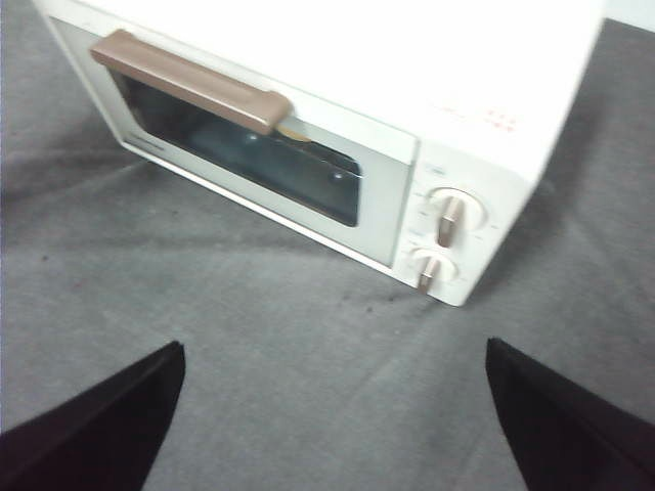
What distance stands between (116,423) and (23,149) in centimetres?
52.1

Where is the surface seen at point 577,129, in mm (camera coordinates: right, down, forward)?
(271, -129, 520)

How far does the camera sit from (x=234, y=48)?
275 millimetres

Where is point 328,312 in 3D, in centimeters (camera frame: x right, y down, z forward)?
(-0.7, 6.1, 41.1)

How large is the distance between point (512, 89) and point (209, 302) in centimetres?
29.8

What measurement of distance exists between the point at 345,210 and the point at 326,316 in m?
0.106

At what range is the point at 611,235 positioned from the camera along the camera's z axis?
0.452 m

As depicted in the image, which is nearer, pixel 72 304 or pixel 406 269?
pixel 406 269

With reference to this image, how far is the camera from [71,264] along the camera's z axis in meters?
0.432

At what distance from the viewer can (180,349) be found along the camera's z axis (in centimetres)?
12.0

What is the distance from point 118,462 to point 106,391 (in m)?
0.014

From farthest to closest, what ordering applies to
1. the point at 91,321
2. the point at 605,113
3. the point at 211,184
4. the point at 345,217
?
the point at 605,113, the point at 211,184, the point at 91,321, the point at 345,217

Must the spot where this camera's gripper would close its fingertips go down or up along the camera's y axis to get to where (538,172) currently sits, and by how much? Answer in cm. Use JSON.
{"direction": "up", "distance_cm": 6.6}

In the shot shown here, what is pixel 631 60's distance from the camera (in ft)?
1.896

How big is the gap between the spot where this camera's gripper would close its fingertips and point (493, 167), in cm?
15.7

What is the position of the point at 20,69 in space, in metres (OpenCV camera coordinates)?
(-0.384, -0.214, 0.562)

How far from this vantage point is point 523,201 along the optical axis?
0.248 m

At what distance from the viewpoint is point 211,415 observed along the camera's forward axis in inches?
14.46

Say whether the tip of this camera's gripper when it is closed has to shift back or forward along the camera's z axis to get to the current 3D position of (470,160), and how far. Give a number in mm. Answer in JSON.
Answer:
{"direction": "forward", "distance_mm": 120}

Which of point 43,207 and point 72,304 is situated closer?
point 72,304

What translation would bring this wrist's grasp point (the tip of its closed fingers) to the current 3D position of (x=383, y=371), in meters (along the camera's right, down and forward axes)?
(0.039, 0.077, 0.262)

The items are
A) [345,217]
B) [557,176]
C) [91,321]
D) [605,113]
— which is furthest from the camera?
[605,113]

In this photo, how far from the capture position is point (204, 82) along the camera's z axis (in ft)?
0.942

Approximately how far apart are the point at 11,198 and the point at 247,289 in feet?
0.868

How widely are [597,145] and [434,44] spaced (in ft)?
1.072

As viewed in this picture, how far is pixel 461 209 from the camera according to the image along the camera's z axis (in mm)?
269

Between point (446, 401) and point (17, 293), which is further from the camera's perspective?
point (17, 293)
